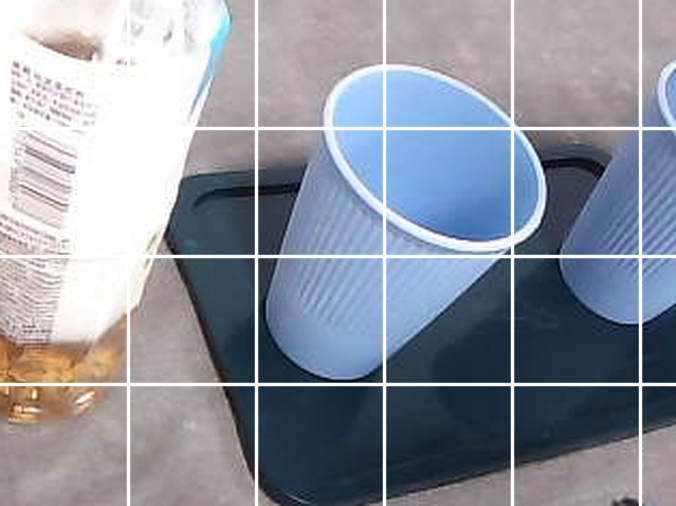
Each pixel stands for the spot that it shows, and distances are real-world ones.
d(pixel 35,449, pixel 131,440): 34 mm.
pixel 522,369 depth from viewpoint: 430 mm.
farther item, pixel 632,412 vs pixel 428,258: Pixel 632,412.
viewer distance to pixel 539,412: 419 mm.
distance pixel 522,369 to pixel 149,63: 257 mm.
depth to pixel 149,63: 227 mm.
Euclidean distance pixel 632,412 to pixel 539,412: 48 mm.
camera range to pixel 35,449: 335 mm.
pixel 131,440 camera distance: 349 mm.
